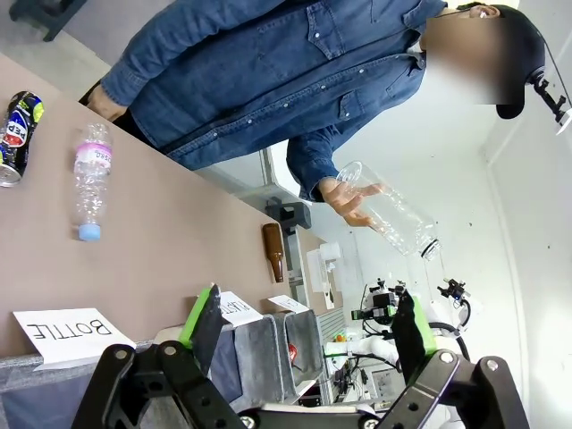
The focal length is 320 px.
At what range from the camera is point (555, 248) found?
202.0 centimetres

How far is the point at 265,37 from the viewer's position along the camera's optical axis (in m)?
0.503

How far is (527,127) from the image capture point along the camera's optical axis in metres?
2.152

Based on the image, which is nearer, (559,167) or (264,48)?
(264,48)

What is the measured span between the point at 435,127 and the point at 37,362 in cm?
312.1

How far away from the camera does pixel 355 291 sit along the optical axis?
3.288 metres

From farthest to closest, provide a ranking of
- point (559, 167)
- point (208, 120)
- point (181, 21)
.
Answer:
point (559, 167), point (208, 120), point (181, 21)

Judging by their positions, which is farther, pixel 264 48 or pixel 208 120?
pixel 208 120

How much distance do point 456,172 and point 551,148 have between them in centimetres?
124.0

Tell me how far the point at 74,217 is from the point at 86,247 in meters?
0.046

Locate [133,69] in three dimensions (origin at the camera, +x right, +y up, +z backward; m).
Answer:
(-0.271, 0.267, -0.491)

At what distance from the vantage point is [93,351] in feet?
0.959

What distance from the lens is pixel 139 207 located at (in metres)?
0.541

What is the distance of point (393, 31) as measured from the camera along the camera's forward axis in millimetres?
506

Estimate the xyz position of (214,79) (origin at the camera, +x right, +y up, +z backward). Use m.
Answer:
(-0.135, 0.264, -0.562)

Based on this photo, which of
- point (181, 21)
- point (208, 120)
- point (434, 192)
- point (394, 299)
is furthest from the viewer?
point (434, 192)

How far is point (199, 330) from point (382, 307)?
0.837m

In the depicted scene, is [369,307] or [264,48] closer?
[264,48]

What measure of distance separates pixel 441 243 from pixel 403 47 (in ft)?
9.567

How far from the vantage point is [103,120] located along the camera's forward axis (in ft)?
1.574

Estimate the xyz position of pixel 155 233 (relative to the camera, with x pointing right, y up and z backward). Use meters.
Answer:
(-0.240, -0.027, -0.569)

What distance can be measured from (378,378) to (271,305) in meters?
2.037

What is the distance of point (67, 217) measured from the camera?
0.386 metres
